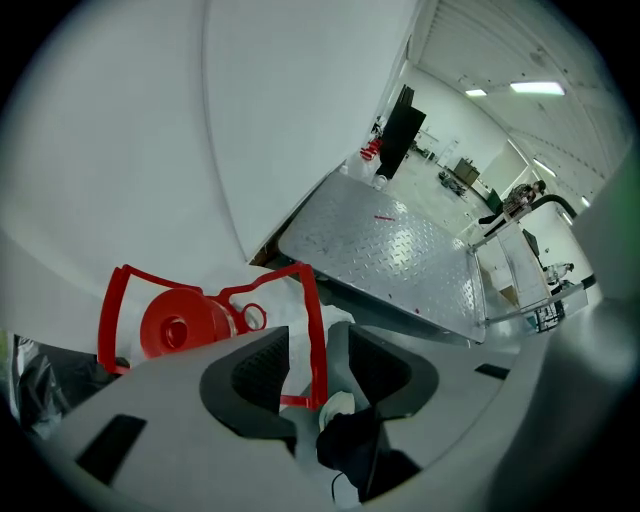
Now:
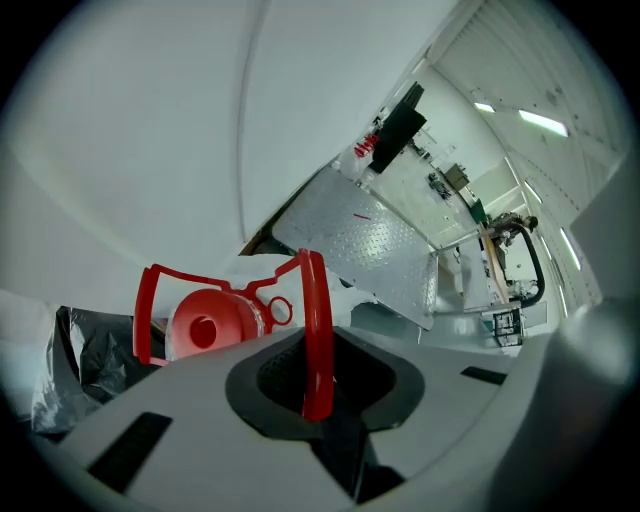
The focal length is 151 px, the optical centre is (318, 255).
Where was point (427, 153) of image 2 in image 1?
[432, 153]
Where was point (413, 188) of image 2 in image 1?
[426, 189]
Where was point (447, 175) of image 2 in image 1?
[456, 171]
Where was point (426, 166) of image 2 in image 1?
[433, 166]
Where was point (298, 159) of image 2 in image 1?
[299, 157]
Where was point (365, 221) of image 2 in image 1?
[389, 222]
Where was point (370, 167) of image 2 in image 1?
[379, 173]
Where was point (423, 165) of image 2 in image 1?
[430, 166]
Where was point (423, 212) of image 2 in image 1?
[442, 211]
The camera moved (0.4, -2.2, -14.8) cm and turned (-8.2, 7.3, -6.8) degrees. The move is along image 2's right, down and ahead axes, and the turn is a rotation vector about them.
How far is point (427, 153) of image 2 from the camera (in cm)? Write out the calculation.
Match in image 1: (432, 153)
Lens distortion: too large to triangulate
Depth by eye ≈ 416.7 cm
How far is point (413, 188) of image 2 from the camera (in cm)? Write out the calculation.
Match in image 1: (426, 189)
Lens distortion: too large to triangulate
Depth by eye ≈ 258.0 cm
